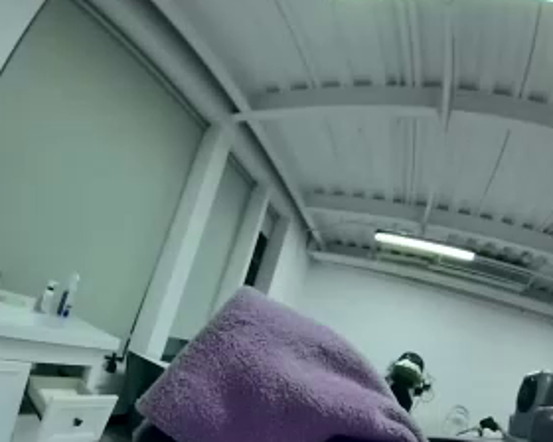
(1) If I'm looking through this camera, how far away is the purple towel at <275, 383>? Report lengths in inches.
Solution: Around 4.4 in.
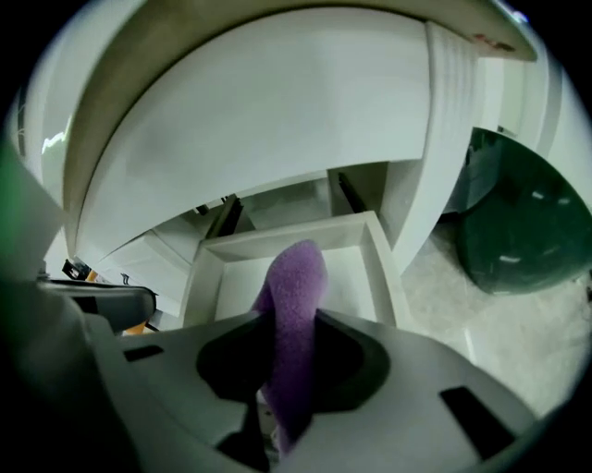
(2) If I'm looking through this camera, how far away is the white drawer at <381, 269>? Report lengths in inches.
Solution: Around 4.8 in.
